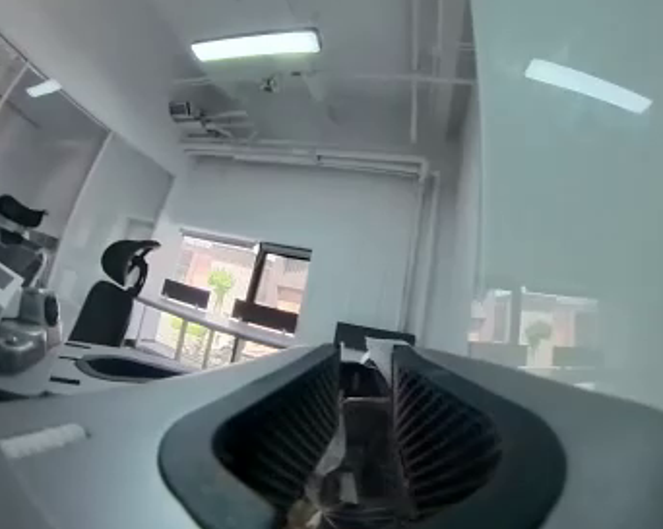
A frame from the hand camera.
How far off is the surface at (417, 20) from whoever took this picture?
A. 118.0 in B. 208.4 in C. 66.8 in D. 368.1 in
C
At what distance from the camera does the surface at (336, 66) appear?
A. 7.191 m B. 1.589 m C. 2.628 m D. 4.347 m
C
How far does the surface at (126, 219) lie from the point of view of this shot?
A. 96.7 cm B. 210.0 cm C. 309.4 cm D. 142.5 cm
C
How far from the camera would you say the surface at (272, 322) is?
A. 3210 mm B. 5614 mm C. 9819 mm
A
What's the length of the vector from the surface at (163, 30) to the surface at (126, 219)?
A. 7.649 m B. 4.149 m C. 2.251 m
C
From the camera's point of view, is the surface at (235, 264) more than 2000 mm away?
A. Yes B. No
A
